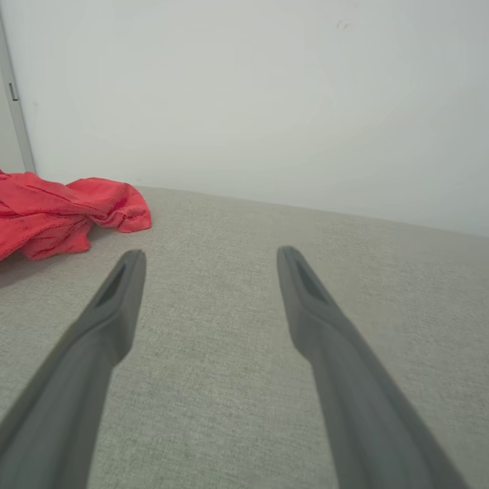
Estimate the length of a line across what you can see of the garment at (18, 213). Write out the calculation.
Physical size ≈ 8.9 cm
Endpoints: (5, 173), (33, 259)
Apparent size = √((33 - 5)² + (259 - 173)²) = 90 px
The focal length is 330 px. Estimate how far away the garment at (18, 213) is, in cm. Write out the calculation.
Distance = focal length × physical size / apparent size = 330 × 8.9 / 90 = 32.6 cm
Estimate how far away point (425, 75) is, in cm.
53.7
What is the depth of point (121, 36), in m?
0.621
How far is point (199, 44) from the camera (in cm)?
59.8
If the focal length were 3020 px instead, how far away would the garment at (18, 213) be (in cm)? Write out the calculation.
Distance = focal length × physical size / apparent size = 3020 × 8.9 / 90 = 298.6 cm
